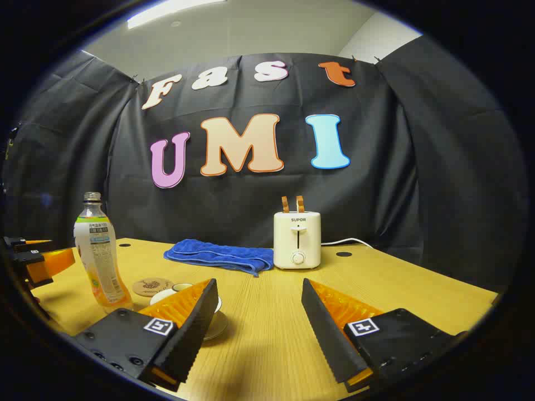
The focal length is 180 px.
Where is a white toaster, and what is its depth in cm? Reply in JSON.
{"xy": [296, 226], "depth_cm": 42.4}
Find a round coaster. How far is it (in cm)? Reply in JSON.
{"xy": [152, 284], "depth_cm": 28.0}
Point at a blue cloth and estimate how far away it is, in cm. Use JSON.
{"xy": [194, 252], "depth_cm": 49.8}
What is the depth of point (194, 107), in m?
0.836
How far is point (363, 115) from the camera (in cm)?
65.1
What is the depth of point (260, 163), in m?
0.763
